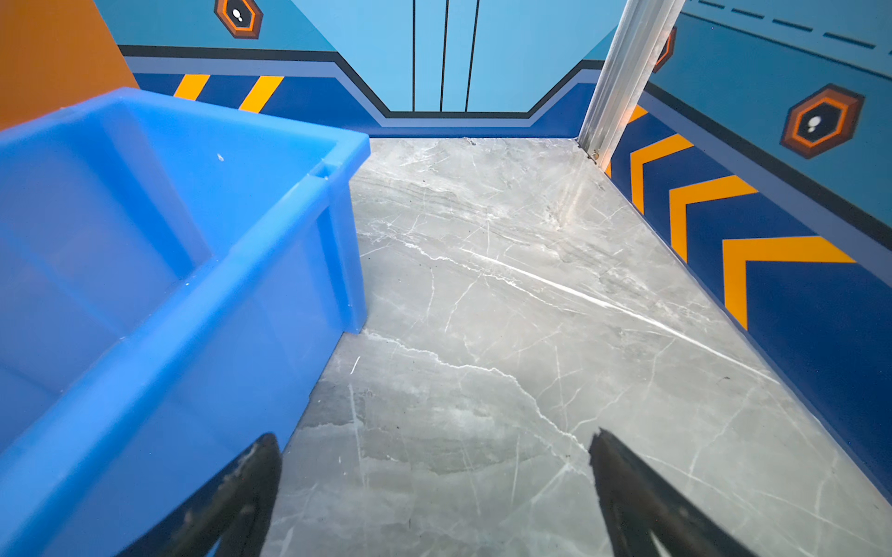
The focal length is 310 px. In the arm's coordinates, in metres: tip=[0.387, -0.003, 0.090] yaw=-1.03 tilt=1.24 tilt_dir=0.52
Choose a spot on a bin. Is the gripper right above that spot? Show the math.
Bin: at (181, 273)
Spot straight below the gripper: (423, 504)
Gap right in the image ≈ -0.174 m
Gap up in the image ≈ 0.126 m
Image right, in the arm's axes = (cos(yaw), sin(yaw)) = (cos(-1.03), sin(-1.03)) = (0.515, -0.857)
Image up, in the arm's axes = (-sin(yaw), cos(yaw)) = (0.857, 0.515)
Move = gap right × image right + gap up × image up = -0.174 × (0.515, -0.857) + 0.126 × (0.857, 0.515) = (0.018, 0.214) m
Goal = tip + move = (0.387, -0.003) + (0.018, 0.214) = (0.405, 0.211) m
Distance to move = √(0.018² + 0.214²) = 0.215 m
Lined up (within 0.02 m)? 0.215 ≥ 0.02, so no
